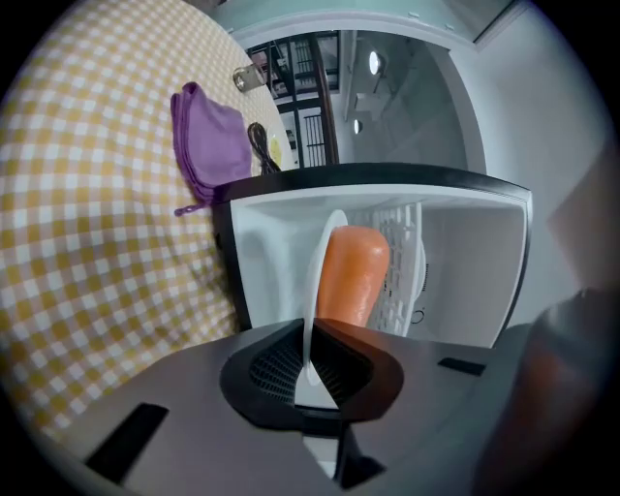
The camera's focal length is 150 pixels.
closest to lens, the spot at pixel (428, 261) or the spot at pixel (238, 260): spot at pixel (238, 260)
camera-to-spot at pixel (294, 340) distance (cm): 9
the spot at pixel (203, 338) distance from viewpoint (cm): 12
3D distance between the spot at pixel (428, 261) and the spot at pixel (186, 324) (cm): 42
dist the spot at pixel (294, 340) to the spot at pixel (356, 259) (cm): 7
